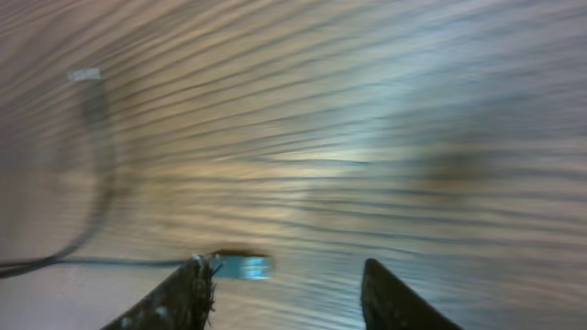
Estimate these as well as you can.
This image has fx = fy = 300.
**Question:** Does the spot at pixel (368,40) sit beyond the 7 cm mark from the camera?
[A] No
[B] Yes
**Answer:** [B]

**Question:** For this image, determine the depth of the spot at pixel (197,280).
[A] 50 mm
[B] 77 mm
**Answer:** [B]

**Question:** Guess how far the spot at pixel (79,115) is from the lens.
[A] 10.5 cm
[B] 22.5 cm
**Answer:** [B]

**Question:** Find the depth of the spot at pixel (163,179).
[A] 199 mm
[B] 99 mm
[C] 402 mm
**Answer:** [A]

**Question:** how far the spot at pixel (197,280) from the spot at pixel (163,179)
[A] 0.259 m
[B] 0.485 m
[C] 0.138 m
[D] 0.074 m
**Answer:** [C]

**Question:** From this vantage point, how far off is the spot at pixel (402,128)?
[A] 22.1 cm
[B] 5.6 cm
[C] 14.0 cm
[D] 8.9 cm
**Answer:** [C]

